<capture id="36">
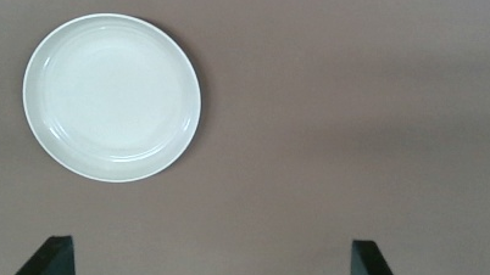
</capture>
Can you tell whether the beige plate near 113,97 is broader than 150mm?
yes

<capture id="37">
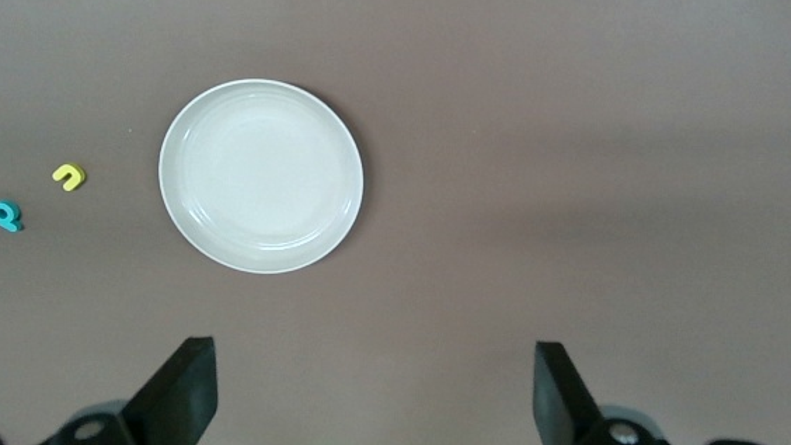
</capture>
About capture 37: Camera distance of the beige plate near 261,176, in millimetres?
551

